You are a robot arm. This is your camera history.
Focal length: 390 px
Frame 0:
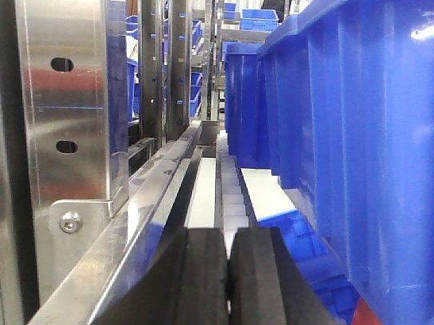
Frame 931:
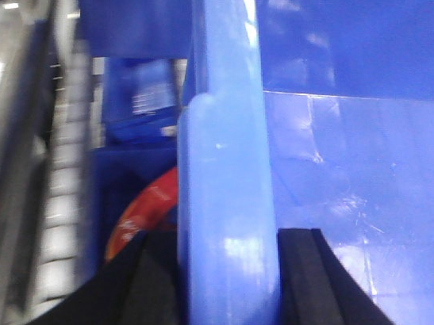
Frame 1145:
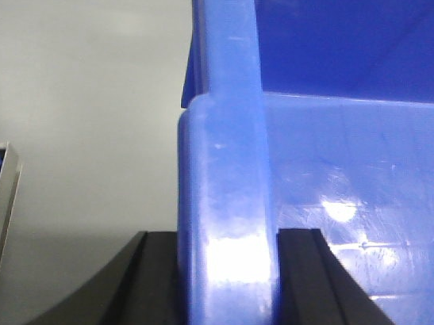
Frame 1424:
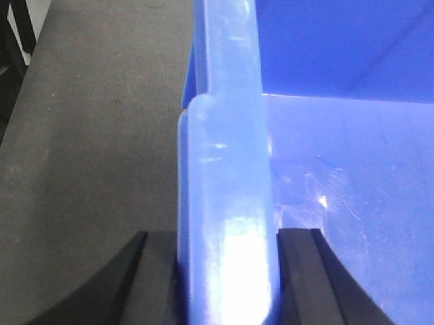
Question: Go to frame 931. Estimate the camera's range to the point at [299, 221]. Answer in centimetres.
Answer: around 28.5 centimetres

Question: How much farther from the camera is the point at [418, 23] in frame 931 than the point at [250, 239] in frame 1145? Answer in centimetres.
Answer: 16.6 centimetres

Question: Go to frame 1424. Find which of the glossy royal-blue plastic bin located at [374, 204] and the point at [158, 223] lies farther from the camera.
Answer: the point at [158, 223]

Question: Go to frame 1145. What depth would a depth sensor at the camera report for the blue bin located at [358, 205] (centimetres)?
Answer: around 28.9 centimetres

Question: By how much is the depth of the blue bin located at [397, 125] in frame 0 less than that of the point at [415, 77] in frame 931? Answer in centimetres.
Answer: 12.6 centimetres

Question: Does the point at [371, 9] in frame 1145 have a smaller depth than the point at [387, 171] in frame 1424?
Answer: yes

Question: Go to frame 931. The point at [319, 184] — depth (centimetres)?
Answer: around 29.9 centimetres

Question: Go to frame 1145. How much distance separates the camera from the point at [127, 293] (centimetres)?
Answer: around 8.7 centimetres

